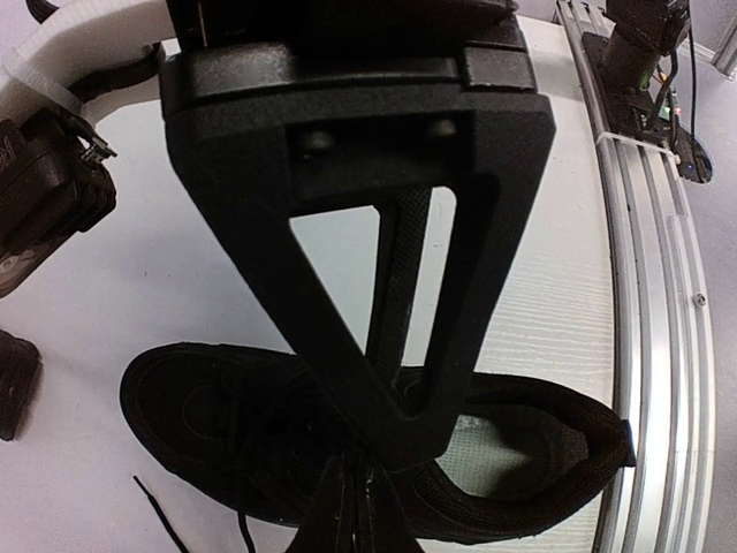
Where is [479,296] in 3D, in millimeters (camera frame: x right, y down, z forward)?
(24, 5, 75)

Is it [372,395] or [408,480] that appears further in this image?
[408,480]

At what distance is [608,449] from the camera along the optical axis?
11.8 cm

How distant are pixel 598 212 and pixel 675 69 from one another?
22.3cm

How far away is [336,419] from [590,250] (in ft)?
0.81

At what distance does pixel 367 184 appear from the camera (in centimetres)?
6.3

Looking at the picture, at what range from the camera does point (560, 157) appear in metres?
0.33

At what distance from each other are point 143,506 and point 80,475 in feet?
0.21

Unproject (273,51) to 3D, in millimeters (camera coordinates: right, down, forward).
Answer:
(-12, -32, 50)

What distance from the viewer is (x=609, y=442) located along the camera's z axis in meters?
0.12

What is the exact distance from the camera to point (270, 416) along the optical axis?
16.7 cm

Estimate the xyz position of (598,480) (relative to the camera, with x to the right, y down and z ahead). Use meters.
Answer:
(0.091, 0.080, 0.115)

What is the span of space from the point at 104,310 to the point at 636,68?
574mm

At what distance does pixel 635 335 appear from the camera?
0.777 ft

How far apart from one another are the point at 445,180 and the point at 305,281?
0.098 ft

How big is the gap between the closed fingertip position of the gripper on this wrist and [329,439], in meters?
0.06

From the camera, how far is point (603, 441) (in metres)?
0.12

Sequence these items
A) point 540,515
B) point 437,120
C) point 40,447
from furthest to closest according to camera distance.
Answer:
point 40,447 → point 540,515 → point 437,120

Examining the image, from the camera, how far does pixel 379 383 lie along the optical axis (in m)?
0.08

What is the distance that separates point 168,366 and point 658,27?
0.48 metres

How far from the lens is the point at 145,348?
265mm

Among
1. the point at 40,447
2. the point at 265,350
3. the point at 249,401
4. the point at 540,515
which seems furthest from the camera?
the point at 40,447

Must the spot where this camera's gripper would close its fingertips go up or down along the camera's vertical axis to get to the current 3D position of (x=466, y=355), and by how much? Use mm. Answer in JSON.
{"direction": "up", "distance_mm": 34}

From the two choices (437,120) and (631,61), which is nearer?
(437,120)

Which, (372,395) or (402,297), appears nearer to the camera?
(372,395)

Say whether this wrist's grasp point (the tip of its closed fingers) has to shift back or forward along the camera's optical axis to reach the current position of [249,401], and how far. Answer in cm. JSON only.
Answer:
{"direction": "forward", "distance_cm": 7.9}

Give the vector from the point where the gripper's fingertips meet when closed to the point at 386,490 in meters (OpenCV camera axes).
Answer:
(0.005, -0.006, -0.020)
